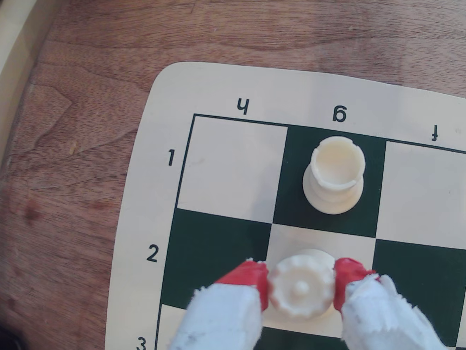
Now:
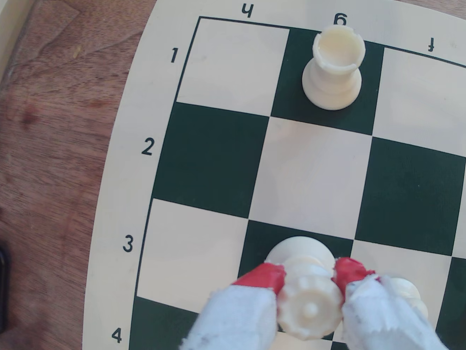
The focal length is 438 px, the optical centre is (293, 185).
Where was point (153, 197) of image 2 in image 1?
[162, 302]
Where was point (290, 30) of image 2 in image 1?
[288, 127]
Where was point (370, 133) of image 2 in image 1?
[373, 236]
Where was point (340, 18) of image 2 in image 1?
[339, 112]
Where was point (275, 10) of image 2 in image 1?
[272, 106]
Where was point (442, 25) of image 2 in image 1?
[446, 109]
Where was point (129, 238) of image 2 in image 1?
[142, 340]
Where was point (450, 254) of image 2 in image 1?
[454, 345]
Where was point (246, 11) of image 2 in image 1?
[242, 107]
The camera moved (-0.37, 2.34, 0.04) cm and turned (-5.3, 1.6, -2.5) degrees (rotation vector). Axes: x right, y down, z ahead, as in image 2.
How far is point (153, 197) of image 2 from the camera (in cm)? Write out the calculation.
In image 1: (162, 302)
Lens distortion: too large to triangulate
Estimated depth ≈ 15.3 cm
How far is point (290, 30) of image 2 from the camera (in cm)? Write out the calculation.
In image 1: (288, 127)
Lens distortion: too large to triangulate
Estimated depth ≈ 15.9 cm
